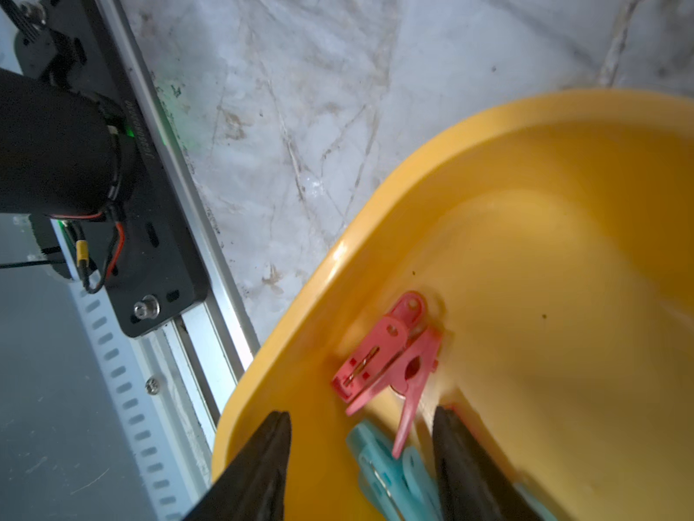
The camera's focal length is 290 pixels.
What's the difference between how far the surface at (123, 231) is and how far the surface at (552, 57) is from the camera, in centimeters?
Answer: 7.5
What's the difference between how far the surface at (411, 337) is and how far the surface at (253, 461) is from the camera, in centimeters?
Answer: 5.4
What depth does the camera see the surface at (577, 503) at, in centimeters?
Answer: 11.4
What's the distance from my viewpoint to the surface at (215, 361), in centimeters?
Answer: 18.0
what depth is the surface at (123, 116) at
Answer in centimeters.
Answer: 17.2
